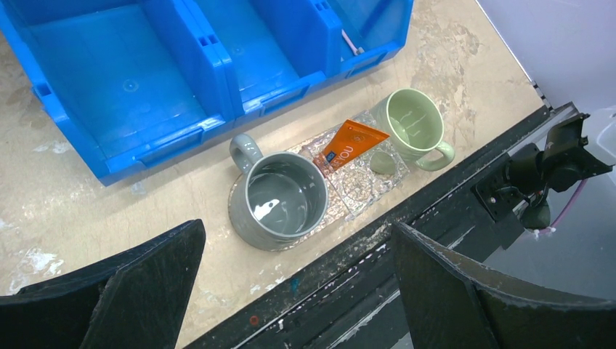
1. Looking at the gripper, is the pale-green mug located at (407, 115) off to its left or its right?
Right, that's it.
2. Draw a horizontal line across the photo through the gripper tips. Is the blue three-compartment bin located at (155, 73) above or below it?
The blue three-compartment bin located at (155, 73) appears above the gripper tips in the photo.
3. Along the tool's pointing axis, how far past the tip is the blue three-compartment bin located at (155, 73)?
Still 28.5 centimetres.
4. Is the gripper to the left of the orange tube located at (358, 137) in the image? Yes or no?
yes
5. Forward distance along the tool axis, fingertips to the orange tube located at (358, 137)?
15.6 centimetres more.
